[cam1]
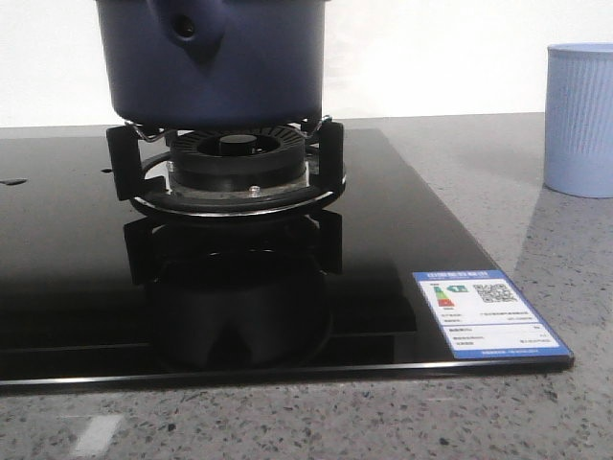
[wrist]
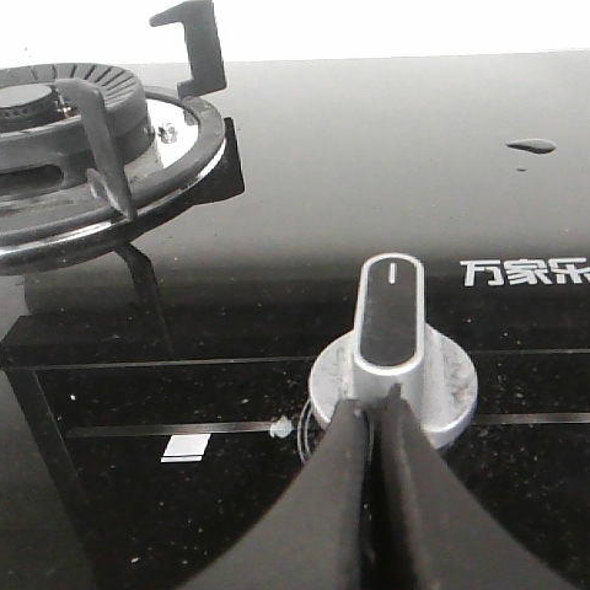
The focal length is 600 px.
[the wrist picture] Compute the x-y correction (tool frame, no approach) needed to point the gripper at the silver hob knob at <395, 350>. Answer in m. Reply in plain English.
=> Jog 0.006 m right and 0.010 m up.
